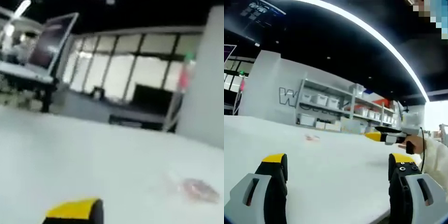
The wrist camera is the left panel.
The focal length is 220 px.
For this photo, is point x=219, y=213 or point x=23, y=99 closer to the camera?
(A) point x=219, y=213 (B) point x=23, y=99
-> A
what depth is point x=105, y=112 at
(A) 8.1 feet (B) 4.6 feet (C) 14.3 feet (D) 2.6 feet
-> A
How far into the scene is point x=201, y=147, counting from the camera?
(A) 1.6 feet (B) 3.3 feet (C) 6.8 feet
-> B
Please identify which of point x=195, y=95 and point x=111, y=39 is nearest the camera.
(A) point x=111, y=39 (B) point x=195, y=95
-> B
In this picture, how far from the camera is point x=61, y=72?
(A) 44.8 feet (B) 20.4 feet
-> B
